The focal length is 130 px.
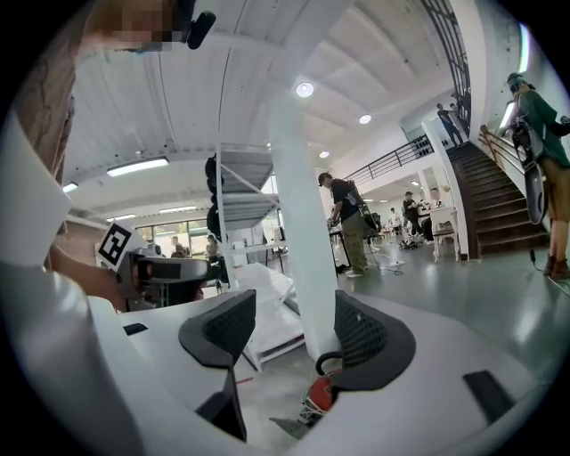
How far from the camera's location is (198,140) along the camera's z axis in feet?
5.724

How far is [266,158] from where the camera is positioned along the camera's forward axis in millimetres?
1211

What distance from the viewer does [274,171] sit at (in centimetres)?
103.9

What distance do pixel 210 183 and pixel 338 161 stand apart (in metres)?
7.753

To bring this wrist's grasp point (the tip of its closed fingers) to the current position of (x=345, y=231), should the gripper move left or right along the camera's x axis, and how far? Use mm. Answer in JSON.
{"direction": "right", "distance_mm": 810}

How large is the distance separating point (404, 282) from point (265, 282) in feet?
5.234

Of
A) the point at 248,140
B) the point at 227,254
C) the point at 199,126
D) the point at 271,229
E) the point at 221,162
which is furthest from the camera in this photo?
the point at 271,229

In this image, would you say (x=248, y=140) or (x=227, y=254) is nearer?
(x=227, y=254)

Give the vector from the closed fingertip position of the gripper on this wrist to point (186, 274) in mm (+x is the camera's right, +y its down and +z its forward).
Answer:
(-117, 4, 25)

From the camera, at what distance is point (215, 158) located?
2.969 ft

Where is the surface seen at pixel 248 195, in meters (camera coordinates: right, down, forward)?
(-0.328, -0.240, 0.994)

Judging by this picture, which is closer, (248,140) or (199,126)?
(199,126)

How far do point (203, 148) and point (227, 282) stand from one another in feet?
7.668

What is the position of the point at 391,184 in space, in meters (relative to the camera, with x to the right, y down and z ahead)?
(4.462, -1.859, 5.012)

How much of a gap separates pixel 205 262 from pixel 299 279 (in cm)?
81.9

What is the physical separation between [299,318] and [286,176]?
136.4 cm

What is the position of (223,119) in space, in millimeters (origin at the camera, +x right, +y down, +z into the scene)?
(-976, -1545, 1518)

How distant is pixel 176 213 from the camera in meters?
4.478

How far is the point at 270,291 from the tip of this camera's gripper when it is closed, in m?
1.156

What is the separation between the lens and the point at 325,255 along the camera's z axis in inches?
35.58

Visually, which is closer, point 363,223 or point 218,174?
point 218,174

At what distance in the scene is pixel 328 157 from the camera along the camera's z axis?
696.9 centimetres

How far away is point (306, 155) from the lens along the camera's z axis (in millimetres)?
952

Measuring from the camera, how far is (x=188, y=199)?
134.67 inches

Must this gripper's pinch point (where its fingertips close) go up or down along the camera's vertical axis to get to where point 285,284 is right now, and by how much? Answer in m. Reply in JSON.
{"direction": "down", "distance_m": 0.514}

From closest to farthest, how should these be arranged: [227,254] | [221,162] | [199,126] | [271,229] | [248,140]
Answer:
1. [227,254]
2. [221,162]
3. [199,126]
4. [248,140]
5. [271,229]

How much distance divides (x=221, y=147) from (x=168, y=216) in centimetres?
550.2
